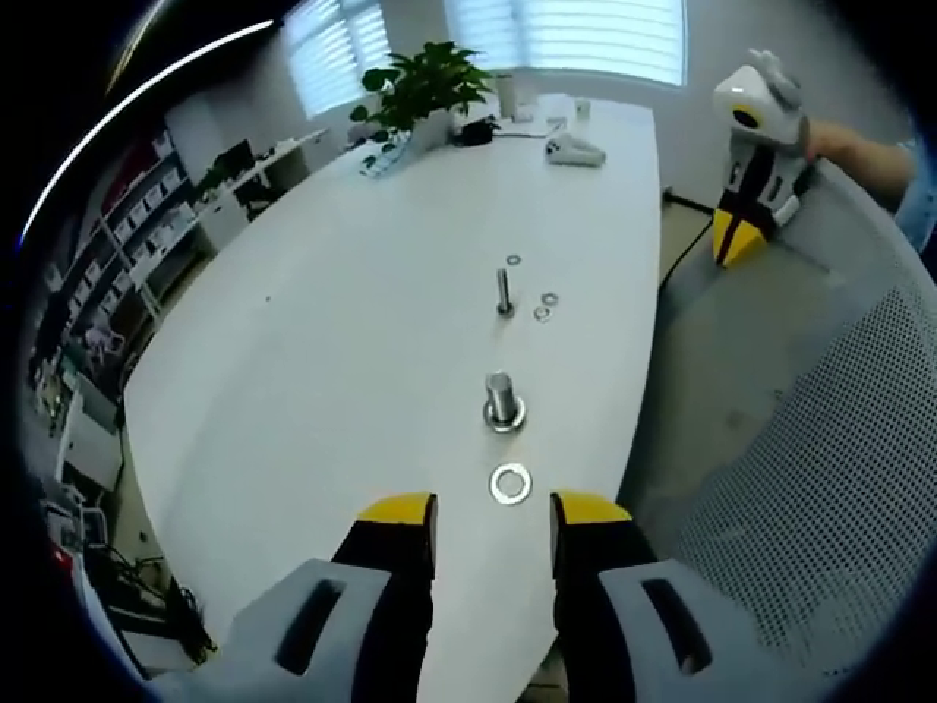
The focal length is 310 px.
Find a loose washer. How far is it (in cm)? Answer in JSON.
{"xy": [511, 485], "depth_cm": 24.2}
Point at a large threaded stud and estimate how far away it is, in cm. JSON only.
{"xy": [502, 399], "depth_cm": 23.2}
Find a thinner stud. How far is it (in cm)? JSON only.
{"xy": [505, 287], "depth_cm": 31.5}
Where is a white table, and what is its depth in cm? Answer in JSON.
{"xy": [321, 352], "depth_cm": 35.7}
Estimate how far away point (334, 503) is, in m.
0.246
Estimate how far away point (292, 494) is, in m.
0.253
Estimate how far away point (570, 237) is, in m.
0.418
